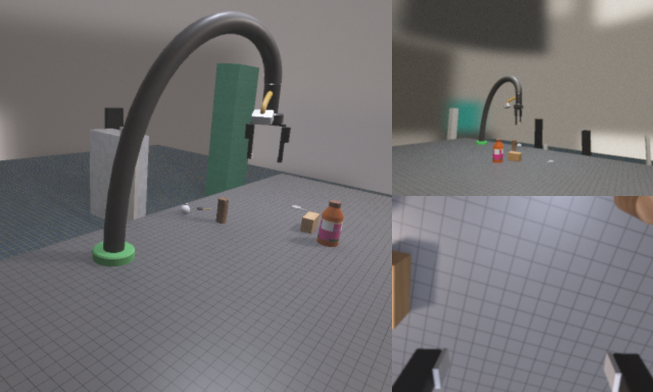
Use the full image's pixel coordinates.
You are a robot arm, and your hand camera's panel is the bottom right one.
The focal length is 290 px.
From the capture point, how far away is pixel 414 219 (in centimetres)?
29.7

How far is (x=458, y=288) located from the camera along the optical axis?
32.4 centimetres

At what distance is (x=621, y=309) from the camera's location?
324 mm

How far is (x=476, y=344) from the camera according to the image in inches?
13.82

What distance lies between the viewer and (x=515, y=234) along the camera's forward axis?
0.30 meters

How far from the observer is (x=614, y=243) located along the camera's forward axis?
0.30m

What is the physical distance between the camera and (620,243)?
0.971 feet

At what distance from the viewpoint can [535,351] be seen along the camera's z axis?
351 mm

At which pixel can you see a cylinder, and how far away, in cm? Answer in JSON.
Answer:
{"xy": [648, 199], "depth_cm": 21.1}
